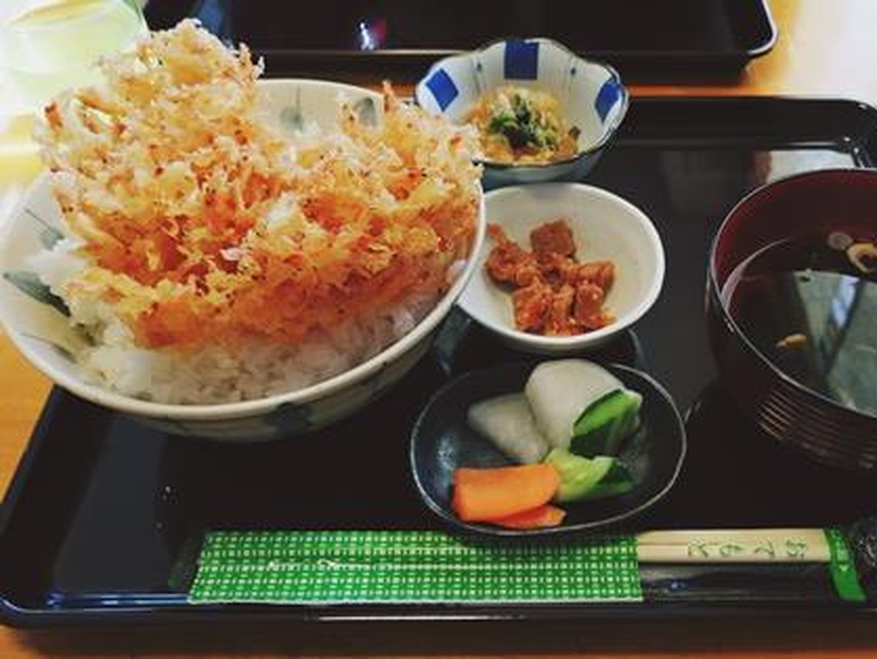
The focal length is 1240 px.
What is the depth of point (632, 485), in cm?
43.3
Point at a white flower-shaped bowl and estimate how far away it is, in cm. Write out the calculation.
Location: (546, 74)
Edges: (426, 74), (622, 120)
Size in pixels = sqrt((622 - 426)**2 + (120 - 74)**2) = 201 px
Actual size ~ 9.5 cm
Distance from the camera = focal length * actual size / size in pixels = 1240 * 9.5 / 201 = 58.6 cm
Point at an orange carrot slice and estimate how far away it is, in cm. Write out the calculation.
Location: (502, 490)
Edges: (452, 500), (559, 481)
Size in pixels = sqrt((559 - 452)**2 + (500 - 481)**2) = 109 px
Actual size ~ 3.7 cm
Distance from the camera = focal length * actual size / size in pixels = 1240 * 3.7 / 109 = 42.1 cm
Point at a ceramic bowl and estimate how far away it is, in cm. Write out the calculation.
Location: (477, 452)
Edges: (412, 443), (682, 456)
Size in pixels = sqrt((682 - 412)**2 + (456 - 443)**2) = 270 px
Actual size ~ 9.8 cm
Distance from the camera = focal length * actual size / size in pixels = 1240 * 9.8 / 270 = 45.0 cm
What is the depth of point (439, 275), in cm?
43.9
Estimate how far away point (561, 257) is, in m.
0.522
